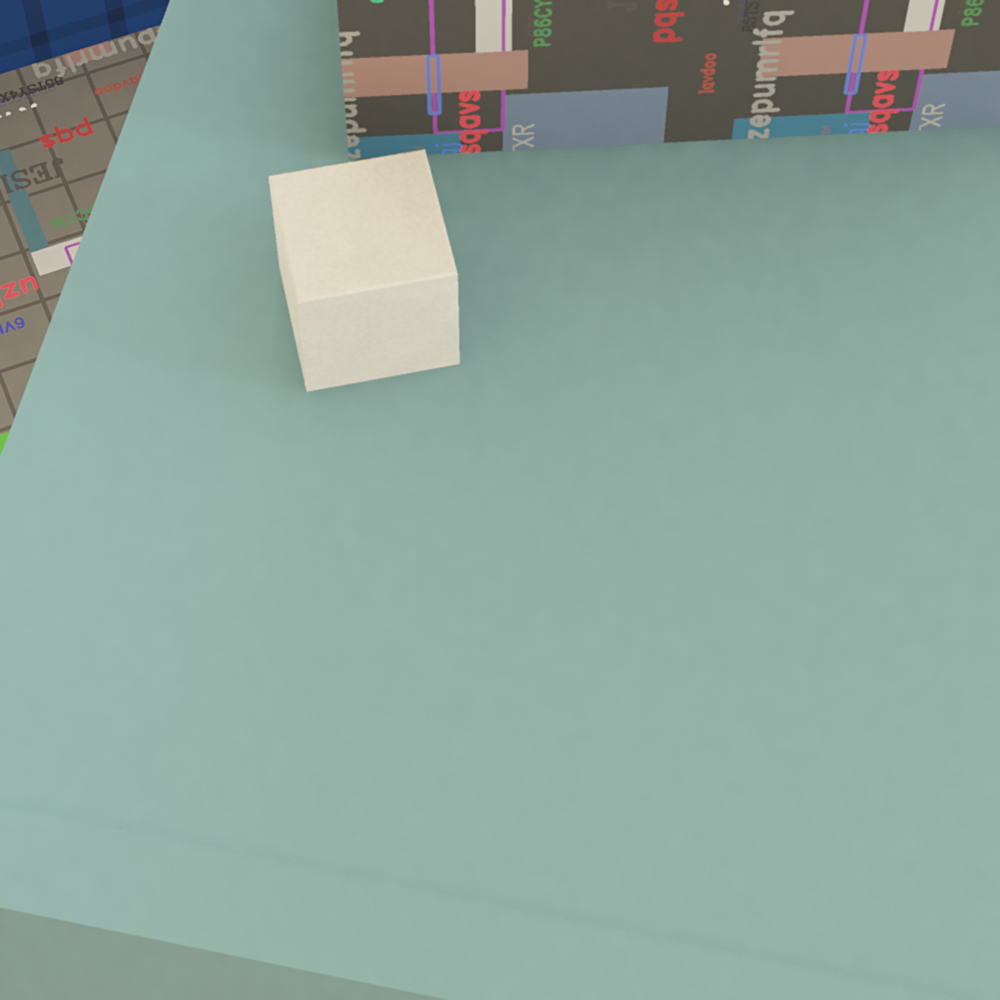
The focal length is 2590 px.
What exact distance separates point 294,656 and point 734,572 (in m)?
0.068

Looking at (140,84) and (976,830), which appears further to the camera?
(140,84)

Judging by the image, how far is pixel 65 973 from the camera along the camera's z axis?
387 millimetres

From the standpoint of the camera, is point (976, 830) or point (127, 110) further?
point (127, 110)

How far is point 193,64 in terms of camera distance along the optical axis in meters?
0.450

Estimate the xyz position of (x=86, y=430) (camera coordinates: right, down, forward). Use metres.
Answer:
(-0.066, -0.011, 0.411)

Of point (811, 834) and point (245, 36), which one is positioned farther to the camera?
point (245, 36)

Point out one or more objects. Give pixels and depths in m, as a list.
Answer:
- block [366, 269]: 0.397 m

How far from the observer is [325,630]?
39.3 cm

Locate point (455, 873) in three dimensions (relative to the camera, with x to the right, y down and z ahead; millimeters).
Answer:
(-6, 54, 372)

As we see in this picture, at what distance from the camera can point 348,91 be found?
16.68 inches

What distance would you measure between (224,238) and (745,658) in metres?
0.114

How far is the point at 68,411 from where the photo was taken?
0.413 metres

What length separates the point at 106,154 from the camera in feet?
3.869

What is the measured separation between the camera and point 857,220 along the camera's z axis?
1.420 feet

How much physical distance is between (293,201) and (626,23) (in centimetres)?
6.1

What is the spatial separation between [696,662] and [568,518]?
0.103 feet

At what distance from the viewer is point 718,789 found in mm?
379
